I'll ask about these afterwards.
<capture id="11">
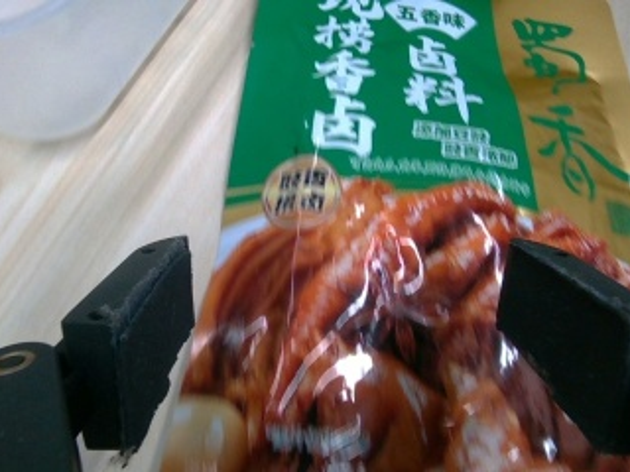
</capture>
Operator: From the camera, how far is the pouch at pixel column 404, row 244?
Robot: Approximately 126 mm
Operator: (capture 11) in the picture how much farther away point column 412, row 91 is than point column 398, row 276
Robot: Approximately 36 mm
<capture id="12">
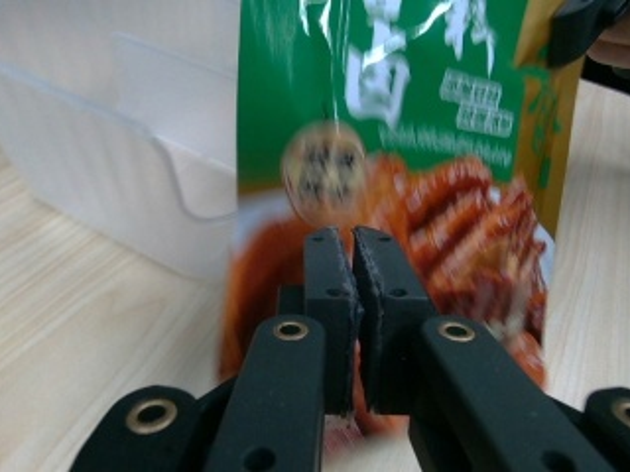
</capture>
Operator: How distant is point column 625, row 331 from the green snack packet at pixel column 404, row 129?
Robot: Approximately 184 mm
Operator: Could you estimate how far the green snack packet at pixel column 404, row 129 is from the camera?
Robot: Approximately 145 mm
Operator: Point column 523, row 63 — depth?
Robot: Approximately 156 mm
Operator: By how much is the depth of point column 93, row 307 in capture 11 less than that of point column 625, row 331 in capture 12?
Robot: 165 mm
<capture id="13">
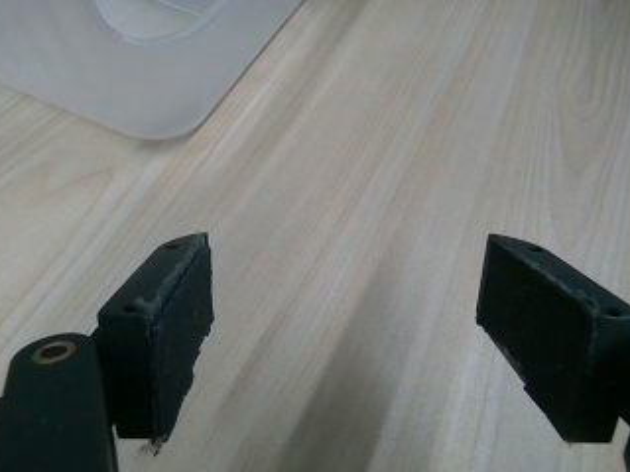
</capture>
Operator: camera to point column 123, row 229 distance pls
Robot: Approximately 147 mm
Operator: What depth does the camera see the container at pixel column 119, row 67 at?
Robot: Approximately 128 mm
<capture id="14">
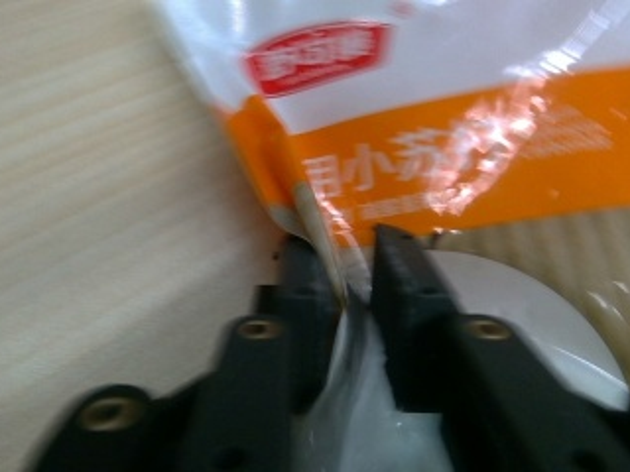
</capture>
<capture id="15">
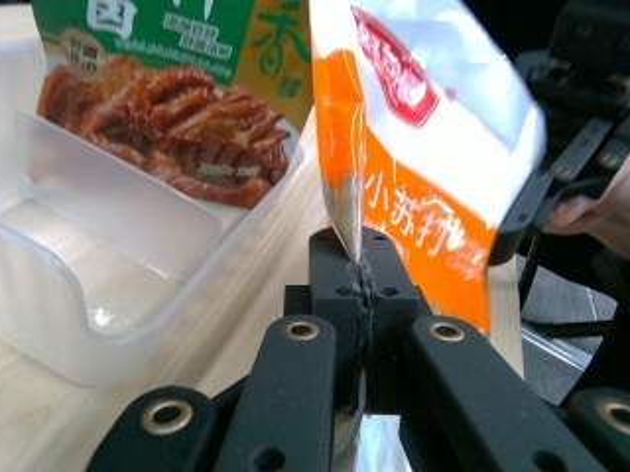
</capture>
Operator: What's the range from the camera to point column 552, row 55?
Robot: Approximately 202 mm
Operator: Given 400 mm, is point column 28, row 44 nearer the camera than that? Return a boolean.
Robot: True
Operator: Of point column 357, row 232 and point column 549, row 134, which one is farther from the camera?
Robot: Point column 549, row 134
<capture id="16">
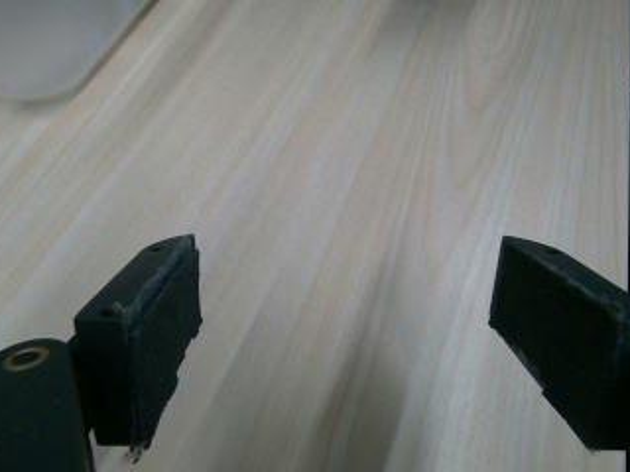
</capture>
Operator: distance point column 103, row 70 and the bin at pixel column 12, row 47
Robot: Approximately 37 mm
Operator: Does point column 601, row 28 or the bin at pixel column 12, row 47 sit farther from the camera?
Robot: Point column 601, row 28
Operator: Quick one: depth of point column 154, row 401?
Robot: Approximately 73 mm
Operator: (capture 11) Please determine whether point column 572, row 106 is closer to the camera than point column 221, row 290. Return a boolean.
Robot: False
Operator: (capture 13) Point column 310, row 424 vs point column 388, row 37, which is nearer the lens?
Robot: Point column 310, row 424
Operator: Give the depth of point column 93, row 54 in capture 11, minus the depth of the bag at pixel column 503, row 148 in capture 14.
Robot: 53 mm
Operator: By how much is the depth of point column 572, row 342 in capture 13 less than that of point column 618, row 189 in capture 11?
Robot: 82 mm
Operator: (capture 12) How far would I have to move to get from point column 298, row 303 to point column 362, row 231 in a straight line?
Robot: Approximately 30 mm
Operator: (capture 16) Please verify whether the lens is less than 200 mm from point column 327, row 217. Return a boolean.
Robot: True
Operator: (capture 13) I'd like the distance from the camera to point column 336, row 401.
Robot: Approximately 126 mm
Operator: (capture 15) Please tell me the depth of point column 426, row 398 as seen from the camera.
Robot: Approximately 63 mm
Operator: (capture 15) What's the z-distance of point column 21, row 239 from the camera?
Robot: Approximately 132 mm
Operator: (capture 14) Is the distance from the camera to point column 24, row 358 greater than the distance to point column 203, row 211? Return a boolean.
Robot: False
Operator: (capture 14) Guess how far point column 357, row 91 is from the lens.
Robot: Approximately 111 mm
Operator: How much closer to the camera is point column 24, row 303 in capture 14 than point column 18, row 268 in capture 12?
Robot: 93 mm
